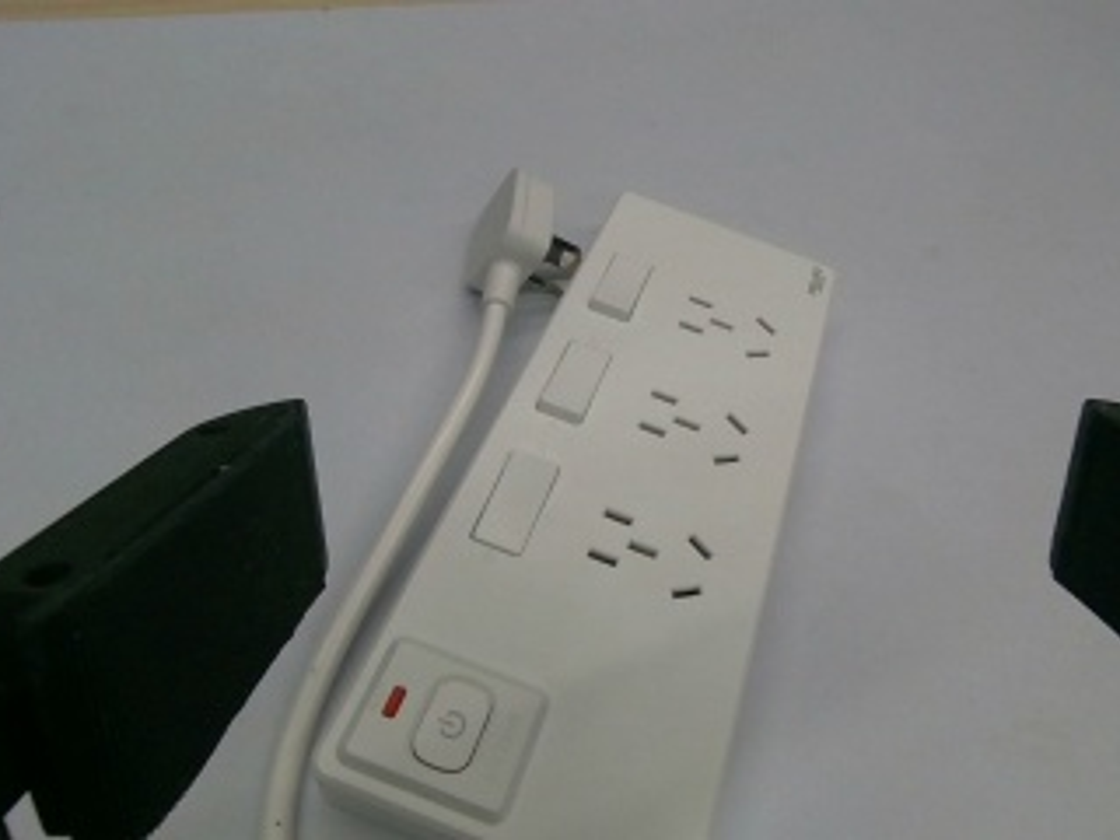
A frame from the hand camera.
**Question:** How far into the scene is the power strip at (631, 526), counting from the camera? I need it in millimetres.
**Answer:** 200

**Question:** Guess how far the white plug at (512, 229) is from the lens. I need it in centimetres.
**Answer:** 24.4

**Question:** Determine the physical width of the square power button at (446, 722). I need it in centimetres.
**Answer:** 1.2

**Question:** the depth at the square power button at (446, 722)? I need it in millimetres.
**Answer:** 162

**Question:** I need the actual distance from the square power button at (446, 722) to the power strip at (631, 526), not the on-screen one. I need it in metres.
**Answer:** 0.066

